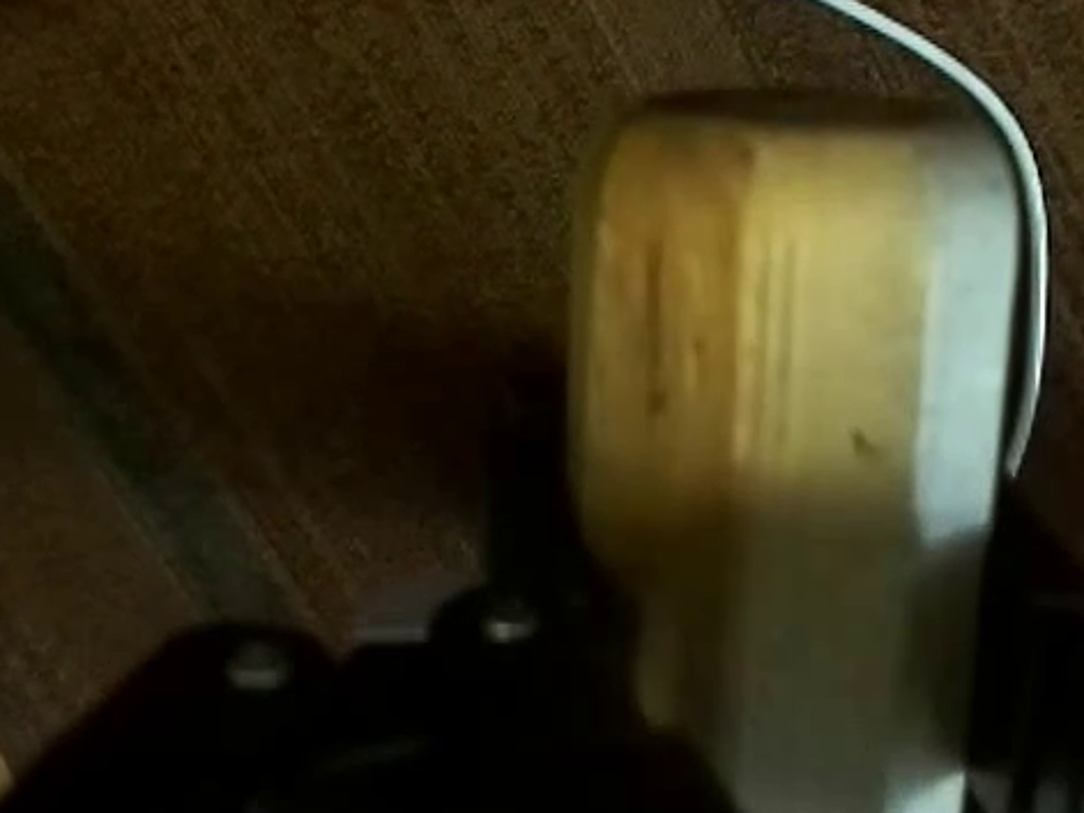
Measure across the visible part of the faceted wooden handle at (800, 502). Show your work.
Physical size: about 3.5 cm
Edge pixels: (572, 483), (989, 519)
Size in pixels = sqrt((989 - 572)^2 + (519 - 483)^2) = 419 px
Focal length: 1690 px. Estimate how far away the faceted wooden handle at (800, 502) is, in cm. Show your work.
Distance = focal length * physical size / size in pixels = 1690 * 3.5 / 419 = 14.1 cm
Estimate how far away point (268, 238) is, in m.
1.009
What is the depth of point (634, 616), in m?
0.143
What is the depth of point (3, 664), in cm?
106.7
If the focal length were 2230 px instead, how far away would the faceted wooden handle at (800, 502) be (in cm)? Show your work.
Distance = focal length * physical size / size in pixels = 2230 * 3.5 / 419 = 18.6 cm
